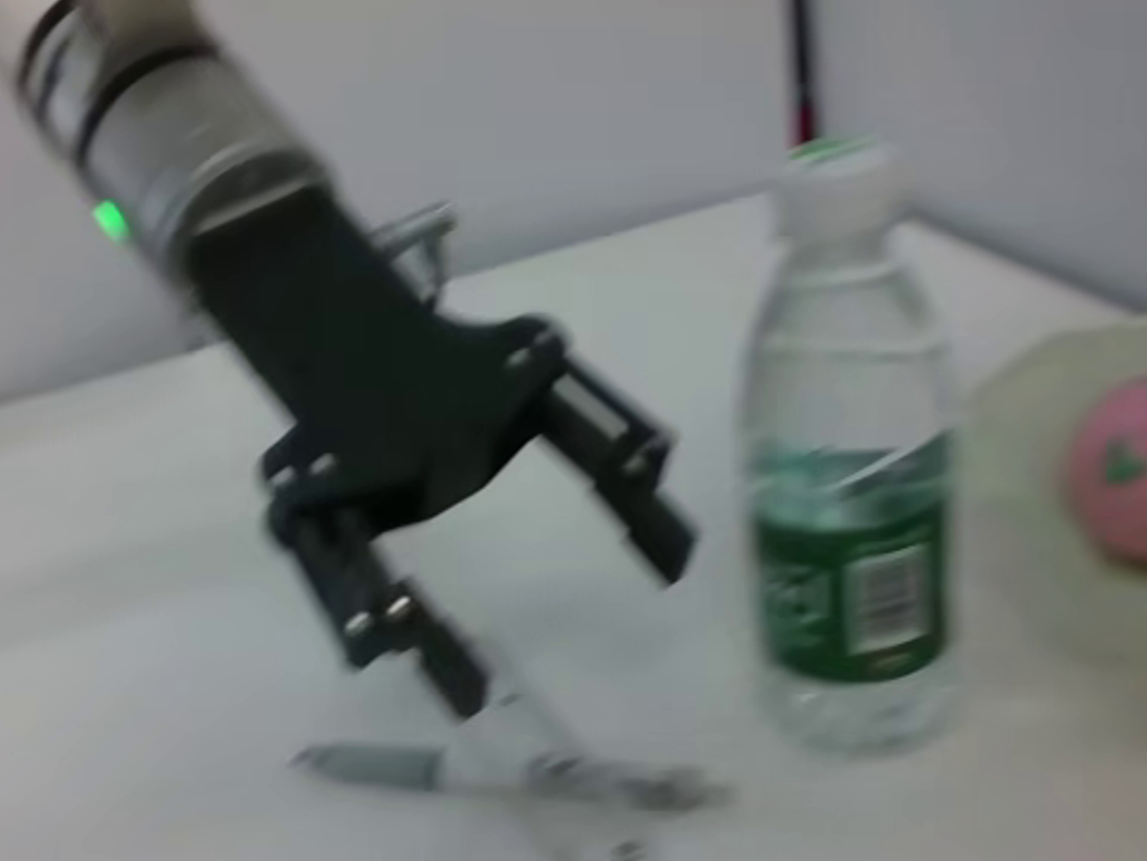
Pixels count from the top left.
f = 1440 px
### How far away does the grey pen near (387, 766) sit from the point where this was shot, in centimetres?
47.2 centimetres.

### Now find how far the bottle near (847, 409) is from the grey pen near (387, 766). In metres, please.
0.190 metres.

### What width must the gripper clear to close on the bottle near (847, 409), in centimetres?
5.7 centimetres.

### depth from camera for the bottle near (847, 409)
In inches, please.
15.4 inches.

